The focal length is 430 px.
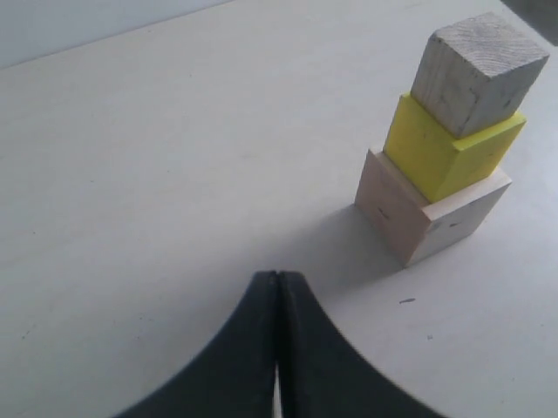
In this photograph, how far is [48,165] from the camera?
0.443 m

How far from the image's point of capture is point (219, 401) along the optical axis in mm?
61

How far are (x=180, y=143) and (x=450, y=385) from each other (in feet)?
1.097

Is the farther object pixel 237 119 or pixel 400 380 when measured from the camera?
pixel 237 119

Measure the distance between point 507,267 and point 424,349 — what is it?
11.1 centimetres

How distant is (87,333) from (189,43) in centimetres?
38.0

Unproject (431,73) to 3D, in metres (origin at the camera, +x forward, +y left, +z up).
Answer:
(0.273, -0.097, 0.073)

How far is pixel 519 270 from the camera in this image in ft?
1.238

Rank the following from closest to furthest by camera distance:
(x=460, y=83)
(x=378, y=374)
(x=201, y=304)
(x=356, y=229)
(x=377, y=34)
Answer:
(x=378, y=374) → (x=460, y=83) → (x=201, y=304) → (x=356, y=229) → (x=377, y=34)

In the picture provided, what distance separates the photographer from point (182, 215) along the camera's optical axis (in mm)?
408

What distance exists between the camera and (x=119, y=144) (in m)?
0.460

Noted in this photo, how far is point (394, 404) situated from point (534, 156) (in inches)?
18.51

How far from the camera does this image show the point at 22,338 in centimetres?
34.1

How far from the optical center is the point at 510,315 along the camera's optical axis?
1.160ft

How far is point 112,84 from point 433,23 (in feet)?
1.410

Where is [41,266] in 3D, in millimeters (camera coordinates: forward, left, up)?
(377, 205, -67)

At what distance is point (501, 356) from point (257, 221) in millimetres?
227

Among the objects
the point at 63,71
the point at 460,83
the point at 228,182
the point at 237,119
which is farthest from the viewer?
the point at 63,71

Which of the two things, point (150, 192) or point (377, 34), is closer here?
point (150, 192)

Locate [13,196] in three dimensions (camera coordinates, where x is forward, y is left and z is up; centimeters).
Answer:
(42.1, 25.6, -0.7)

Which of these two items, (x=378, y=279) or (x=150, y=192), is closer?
(x=378, y=279)

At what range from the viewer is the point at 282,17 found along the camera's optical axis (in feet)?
1.965

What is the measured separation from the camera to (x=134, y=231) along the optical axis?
15.68 inches
